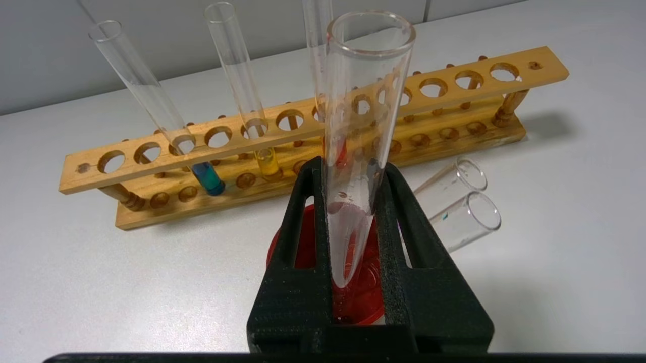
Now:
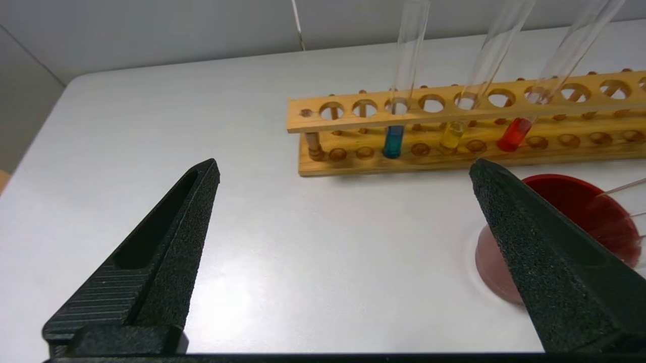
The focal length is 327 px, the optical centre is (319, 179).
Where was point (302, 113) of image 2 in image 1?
[78, 169]
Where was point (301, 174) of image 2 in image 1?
[122, 228]
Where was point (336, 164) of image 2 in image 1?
[157, 211]
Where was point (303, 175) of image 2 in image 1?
[125, 229]
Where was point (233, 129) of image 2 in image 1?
[53, 187]
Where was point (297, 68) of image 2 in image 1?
[130, 105]
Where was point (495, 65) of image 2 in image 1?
[249, 92]
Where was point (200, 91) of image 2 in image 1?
[19, 146]
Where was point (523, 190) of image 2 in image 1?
on the gripper
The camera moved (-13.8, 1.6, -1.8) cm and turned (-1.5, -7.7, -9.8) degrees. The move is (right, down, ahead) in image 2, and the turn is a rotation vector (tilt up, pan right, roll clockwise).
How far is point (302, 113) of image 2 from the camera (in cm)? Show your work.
Same point in image 1: (78, 169)
Lens distortion: small
With the camera's turn undone = (78, 169) rotated by (1.5, 7.7, 9.8) degrees = (145, 128)
Shift in x = 145 - 302 = -157 px
Pixels from centre = 145 - 319 = -174 px
Depth = (focal length · move right - pixels from centre · move ahead) / shift = (327 · (-13.8) - (-174) · (-1.8)) / (-157) = (-4512.6 - 313.2) / (-157) = -4825.8 / (-157) = 30.7 cm
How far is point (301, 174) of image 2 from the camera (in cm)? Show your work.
Same point in image 1: (122, 228)
Lens distortion: small
With the camera's turn undone = (122, 228) rotated by (1.5, 7.7, 9.8) degrees = (174, 188)
Shift in x = 174 - 301 = -127 px
Pixels from centre = 174 - 319 = -145 px
Depth = (focal length · move right - pixels from centre · move ahead) / shift = (327 · (-13.8) - (-145) · (-1.8)) / (-127) = (-4512.6 - 261) / (-127) = -4773.6 / (-127) = 37.6 cm
